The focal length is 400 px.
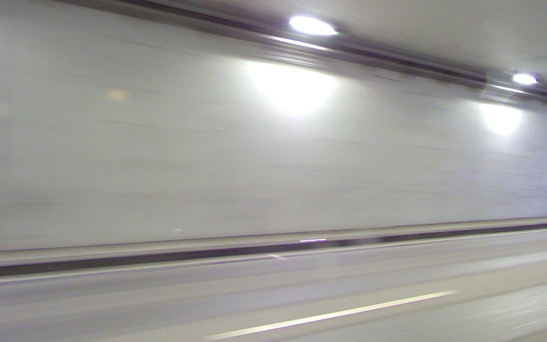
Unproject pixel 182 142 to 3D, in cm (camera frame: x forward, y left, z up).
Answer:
(856, 190, 57)

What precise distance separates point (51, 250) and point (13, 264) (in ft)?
2.03

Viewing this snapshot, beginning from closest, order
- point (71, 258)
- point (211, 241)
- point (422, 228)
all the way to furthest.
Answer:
point (71, 258), point (211, 241), point (422, 228)

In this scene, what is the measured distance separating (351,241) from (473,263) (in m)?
2.61

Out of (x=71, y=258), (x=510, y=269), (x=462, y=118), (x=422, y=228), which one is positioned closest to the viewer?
(x=510, y=269)

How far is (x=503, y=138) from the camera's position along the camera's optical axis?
14.0m

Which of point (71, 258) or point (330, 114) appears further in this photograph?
point (330, 114)

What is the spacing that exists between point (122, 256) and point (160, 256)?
79 centimetres

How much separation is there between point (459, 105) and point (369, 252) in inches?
282

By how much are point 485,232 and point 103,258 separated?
9.85 metres

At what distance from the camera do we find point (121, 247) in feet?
26.0

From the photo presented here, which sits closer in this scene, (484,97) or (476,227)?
(476,227)

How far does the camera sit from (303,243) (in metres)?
8.96

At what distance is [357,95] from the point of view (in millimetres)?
10810

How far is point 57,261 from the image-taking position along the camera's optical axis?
717cm

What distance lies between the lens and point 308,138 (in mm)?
10076

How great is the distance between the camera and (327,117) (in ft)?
33.9

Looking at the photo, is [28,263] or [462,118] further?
[462,118]

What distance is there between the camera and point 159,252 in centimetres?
797

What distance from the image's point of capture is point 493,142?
13694 mm

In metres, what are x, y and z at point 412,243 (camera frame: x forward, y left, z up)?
(9.44, -3.33, -1.68)

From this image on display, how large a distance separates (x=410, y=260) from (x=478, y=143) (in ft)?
25.0

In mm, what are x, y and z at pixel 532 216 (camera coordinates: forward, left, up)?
(14416, -9636, -1633)
